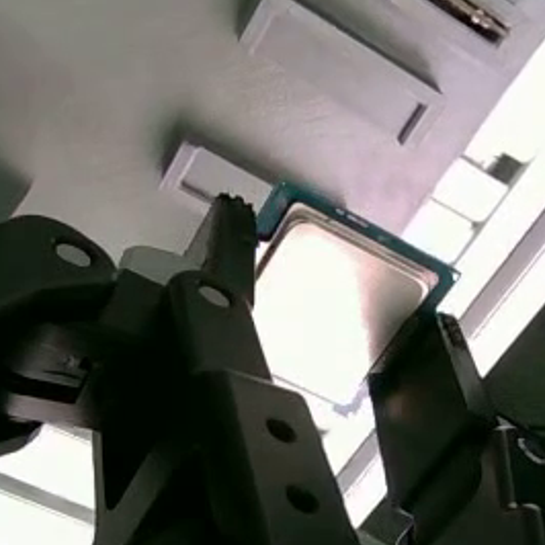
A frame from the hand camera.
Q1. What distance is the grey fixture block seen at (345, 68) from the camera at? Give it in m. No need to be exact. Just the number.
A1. 0.22

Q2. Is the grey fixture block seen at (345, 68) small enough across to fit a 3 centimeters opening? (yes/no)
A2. yes

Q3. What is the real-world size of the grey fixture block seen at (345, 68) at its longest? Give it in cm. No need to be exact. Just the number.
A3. 6

